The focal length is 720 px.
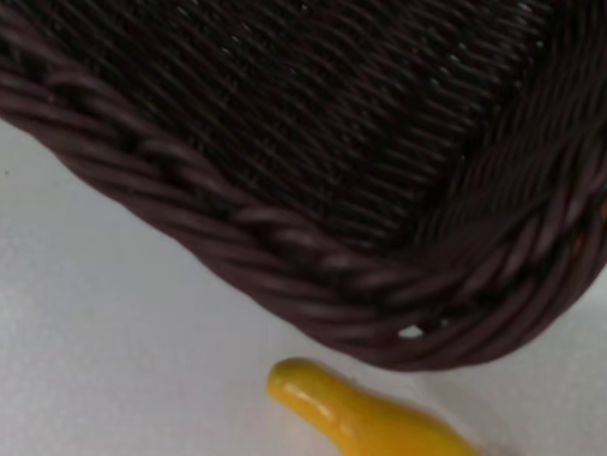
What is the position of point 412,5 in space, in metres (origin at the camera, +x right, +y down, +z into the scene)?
(0.049, -0.100, 0.331)

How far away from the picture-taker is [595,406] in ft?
1.001

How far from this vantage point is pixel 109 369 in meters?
0.271

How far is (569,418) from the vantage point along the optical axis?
0.302 meters

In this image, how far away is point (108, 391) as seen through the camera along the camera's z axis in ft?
0.881

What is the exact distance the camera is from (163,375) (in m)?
0.273

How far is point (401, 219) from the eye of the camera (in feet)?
0.963

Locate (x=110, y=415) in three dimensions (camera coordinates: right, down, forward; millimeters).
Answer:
(-70, 69, 266)

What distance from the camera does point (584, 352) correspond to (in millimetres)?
314

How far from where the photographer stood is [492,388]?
0.302 metres

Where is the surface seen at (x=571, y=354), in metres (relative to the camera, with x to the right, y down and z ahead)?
(0.115, 0.054, 0.313)

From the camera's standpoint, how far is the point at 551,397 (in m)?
0.304
